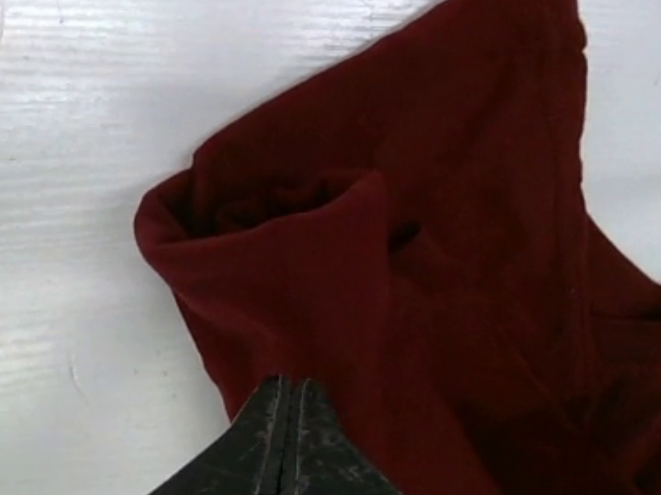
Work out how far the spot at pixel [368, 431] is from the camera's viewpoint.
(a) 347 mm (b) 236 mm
b
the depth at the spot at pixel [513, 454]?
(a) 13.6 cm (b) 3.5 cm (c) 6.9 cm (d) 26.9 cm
d
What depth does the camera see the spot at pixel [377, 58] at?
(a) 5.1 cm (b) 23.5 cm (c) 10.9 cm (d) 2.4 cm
b
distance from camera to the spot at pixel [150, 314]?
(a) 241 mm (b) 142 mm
a
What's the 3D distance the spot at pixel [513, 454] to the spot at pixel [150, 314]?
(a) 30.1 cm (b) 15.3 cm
b
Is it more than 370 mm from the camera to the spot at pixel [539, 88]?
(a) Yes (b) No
b
